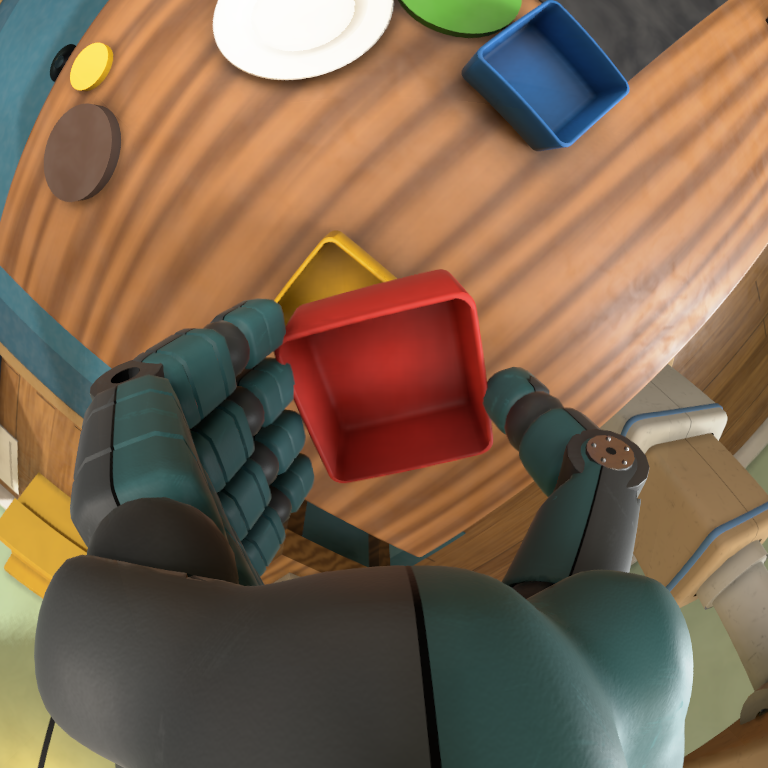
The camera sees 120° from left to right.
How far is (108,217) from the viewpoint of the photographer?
0.779ft

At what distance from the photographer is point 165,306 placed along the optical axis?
28.5 centimetres

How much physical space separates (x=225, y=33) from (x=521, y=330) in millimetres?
355

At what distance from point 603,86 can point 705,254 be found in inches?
8.52

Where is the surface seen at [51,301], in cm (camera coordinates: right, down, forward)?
(-35.4, -8.8, 26.8)

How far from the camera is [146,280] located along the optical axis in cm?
27.1

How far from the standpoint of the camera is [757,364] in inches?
47.75

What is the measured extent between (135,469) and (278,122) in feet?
0.89

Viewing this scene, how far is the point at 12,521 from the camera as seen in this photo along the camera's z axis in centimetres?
106.0

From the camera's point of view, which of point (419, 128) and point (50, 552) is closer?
point (419, 128)

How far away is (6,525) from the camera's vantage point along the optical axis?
40.07 inches

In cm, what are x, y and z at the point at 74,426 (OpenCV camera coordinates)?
(-140.7, 19.3, 123.5)

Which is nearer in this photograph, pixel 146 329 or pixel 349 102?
pixel 349 102

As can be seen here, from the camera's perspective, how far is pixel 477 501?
0.42 metres

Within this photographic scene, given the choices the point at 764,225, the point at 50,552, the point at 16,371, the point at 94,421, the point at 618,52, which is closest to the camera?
the point at 94,421

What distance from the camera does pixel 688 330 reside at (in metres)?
0.31

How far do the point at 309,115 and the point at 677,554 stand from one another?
665mm

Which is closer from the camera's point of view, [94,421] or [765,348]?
[94,421]

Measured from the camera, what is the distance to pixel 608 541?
7.6 centimetres

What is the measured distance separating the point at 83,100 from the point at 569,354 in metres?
0.53

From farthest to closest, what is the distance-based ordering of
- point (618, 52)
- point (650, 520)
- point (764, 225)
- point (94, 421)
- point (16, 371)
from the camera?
point (16, 371)
point (650, 520)
point (764, 225)
point (618, 52)
point (94, 421)

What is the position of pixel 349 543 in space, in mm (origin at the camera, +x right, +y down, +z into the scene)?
(-160, 737, 1576)
